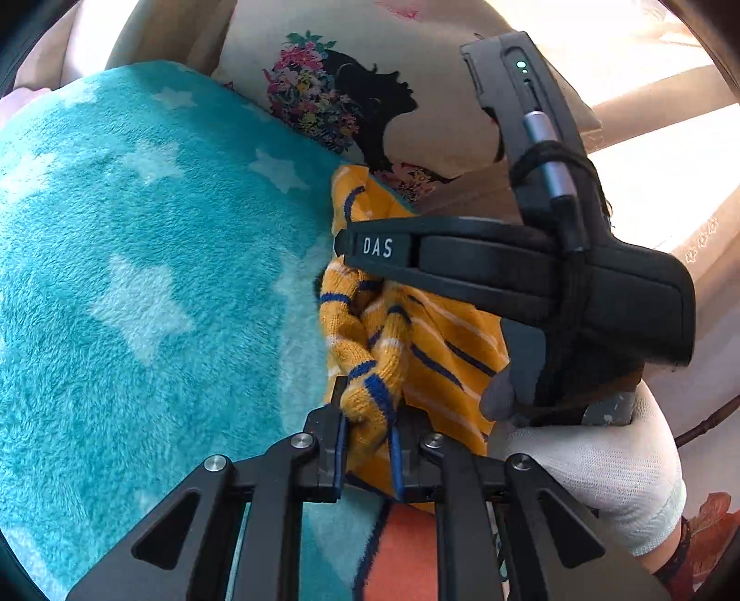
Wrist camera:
How far away does point (335, 95) sit from the point where this was shot? I need it in meters.
0.208m
which is nearer, point (325, 144) or point (422, 546)
point (422, 546)
Of point (443, 77) and point (145, 386), which is a longer way from the camera?
point (443, 77)
Point (422, 546) and point (498, 94): distance? I need it in meters.
0.222m
